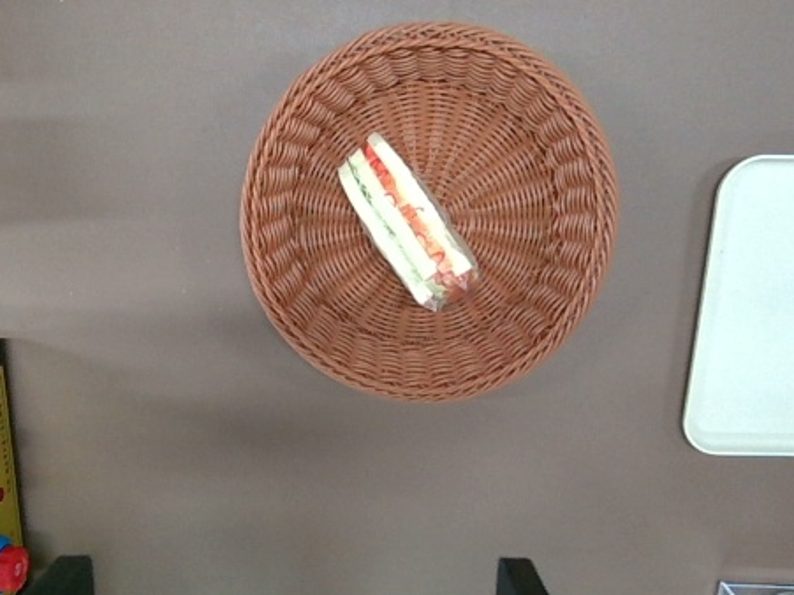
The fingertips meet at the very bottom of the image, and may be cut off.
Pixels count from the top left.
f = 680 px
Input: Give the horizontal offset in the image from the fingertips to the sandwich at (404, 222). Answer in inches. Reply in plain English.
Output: Relative to the jaws, the side-to-side position of the sandwich at (404, 222) is 2.0 in to the right.
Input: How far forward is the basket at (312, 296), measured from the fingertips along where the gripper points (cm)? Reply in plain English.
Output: The remaining forward travel before the fingers are even with the basket at (312, 296) is 44.0 cm.
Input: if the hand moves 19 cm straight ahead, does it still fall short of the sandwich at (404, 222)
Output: yes
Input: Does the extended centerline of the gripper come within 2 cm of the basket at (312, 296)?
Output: no
